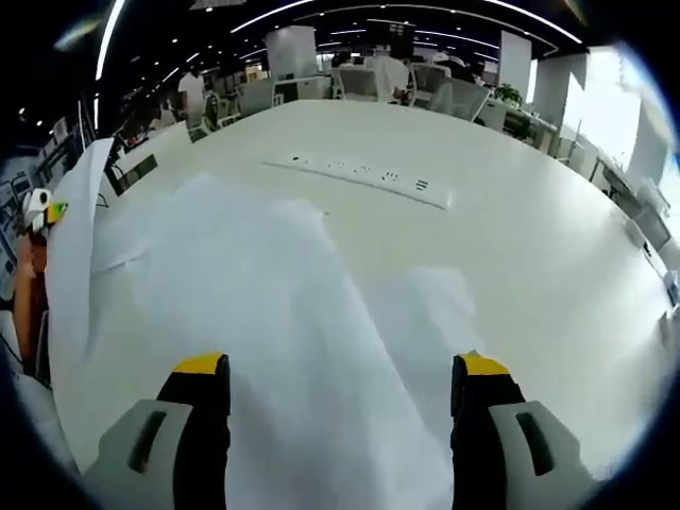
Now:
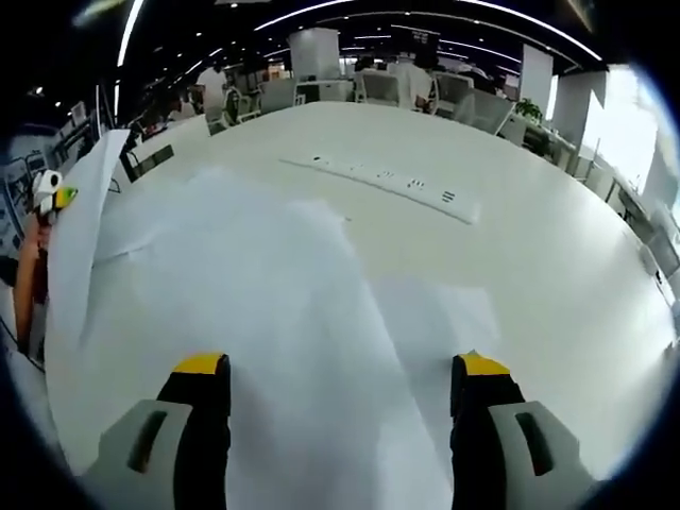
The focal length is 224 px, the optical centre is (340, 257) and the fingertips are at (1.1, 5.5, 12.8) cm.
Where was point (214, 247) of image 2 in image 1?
[205, 252]
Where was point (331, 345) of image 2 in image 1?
[322, 341]
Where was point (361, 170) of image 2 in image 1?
[339, 167]
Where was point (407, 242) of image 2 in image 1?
[385, 232]
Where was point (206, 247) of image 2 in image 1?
[198, 252]
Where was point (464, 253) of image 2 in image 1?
[441, 239]
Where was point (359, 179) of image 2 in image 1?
[337, 175]
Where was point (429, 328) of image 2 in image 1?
[414, 320]
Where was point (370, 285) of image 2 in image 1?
[354, 280]
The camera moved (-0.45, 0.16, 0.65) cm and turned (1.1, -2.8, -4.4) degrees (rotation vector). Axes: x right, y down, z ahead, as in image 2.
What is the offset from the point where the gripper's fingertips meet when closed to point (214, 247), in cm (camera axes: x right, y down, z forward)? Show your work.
Match in image 1: (205, 252)
Lens distortion: too large to triangulate
Depth: about 19.7 cm
Right of the camera: about -12.5 cm
Down from the camera: about -1.1 cm
Offset = (right, down, depth) - fingertips = (-12.5, -1.1, 19.7) - (1.1, 5.5, 12.8) = (-13.6, -6.6, 6.9) cm
If I closed now, would that point be between the fingertips? no
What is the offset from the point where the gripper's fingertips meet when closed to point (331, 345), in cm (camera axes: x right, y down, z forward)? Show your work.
Match in image 1: (322, 341)
Lens distortion: small
Without the rotation = (322, 341) rotated by (-1.1, 2.8, 4.4) degrees = (326, 344)
Parallax in x = 326 - 331 = -5 px, too small to triangulate
Depth: about 13.2 cm
Right of the camera: about -0.5 cm
Down from the camera: about 5.4 cm
Offset = (right, down, depth) - fingertips = (-0.5, 5.4, 13.2) - (1.1, 5.5, 12.8) = (-1.6, -0.1, 0.4) cm
If I closed now, would that point be between the fingertips? yes
